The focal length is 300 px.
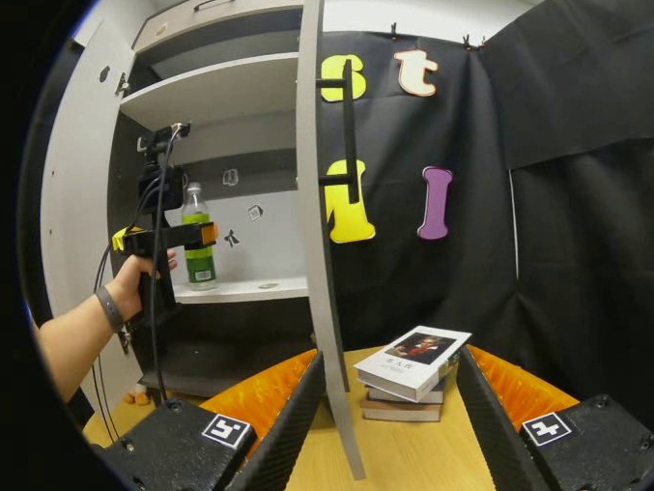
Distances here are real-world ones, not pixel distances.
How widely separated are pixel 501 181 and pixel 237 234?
927 millimetres

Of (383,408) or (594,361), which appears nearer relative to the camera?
(383,408)

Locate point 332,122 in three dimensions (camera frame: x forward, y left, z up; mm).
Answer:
(855, -1, 443)

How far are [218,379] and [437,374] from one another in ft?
1.455

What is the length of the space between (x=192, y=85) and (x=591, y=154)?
1.083 m

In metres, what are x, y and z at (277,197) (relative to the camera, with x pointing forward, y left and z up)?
(0.710, 0.125, 0.133)

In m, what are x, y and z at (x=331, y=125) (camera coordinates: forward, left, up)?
(0.856, 0.001, 0.431)

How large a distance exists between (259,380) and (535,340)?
117.4 cm

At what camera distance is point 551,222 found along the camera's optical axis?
2.558 ft

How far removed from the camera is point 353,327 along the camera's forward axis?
0.937m

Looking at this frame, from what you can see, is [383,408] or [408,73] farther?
[408,73]

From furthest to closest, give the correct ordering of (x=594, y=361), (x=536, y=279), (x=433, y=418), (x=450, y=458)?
(x=536, y=279)
(x=594, y=361)
(x=433, y=418)
(x=450, y=458)

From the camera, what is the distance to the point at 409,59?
0.857 m

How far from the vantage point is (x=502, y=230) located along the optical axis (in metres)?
0.947

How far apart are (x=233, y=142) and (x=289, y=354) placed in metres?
0.601

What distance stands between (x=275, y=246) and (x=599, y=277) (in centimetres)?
98.5

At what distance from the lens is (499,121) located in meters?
0.899

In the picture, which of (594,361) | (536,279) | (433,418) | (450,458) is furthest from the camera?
(536,279)

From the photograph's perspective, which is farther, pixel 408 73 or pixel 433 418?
pixel 408 73

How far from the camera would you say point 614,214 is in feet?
1.727

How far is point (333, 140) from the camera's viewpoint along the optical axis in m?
0.862

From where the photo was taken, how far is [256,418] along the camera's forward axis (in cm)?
8.6

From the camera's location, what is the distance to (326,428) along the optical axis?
1.422ft
